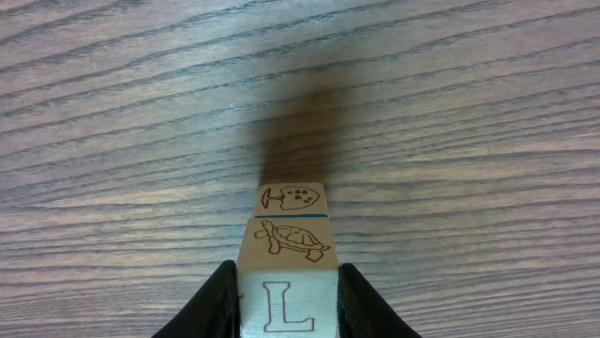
Input: If the gripper moves 5.2cm in the direction it points, is it still short of the pale wooden cube @ (292, 200), or not? (yes/no)
Output: no
